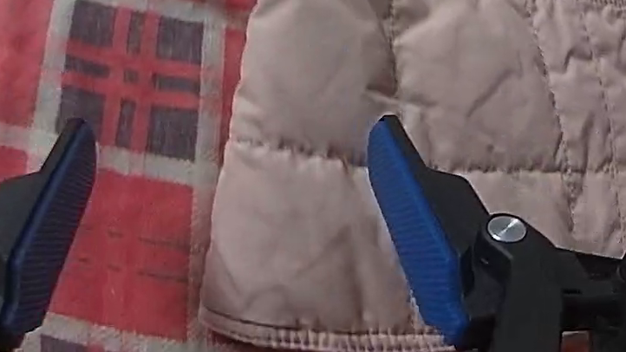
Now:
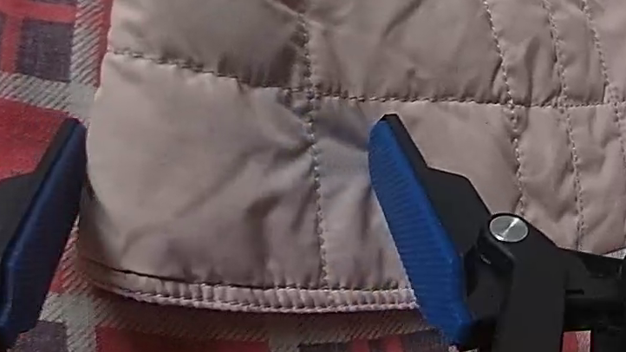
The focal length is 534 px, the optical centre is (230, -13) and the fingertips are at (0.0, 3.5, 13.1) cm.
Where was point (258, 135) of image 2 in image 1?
[360, 207]
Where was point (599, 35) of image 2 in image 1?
out of view
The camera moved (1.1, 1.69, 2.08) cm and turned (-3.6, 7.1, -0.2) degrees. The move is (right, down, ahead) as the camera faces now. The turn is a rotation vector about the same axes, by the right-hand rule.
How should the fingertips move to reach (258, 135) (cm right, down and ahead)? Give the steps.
Match in image 1: (360, 207)
Lens distortion: too large to triangulate
Estimated depth ≈ 10.7 cm
Right of the camera = (x - centre x) × depth / focal length = (258 - 230) × 10.7 / 534 = 0.6 cm
Down from the camera = (y - centre y) × depth / focal length = (135 - (-13)) × 10.7 / 534 = 3.0 cm
From the fingertips = (right, down, depth) - fingertips = (0.6, 3.0, 10.7) - (0.0, 3.5, 13.1) = (0.6, -0.5, -2.4) cm
Between the fingers? maybe
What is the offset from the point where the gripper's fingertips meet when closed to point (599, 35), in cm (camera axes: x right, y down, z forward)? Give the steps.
Match in image 1: out of view, so can't triangulate
Estimated depth ≈ 14.5 cm
Right of the camera ≈ 12.2 cm
Down from the camera ≈ 1.6 cm
From the fingertips = (right, down, depth) - fingertips = (12.2, 1.6, 14.5) - (0.0, 3.5, 13.1) = (12.2, -1.9, 1.4) cm
Between the fingers? no
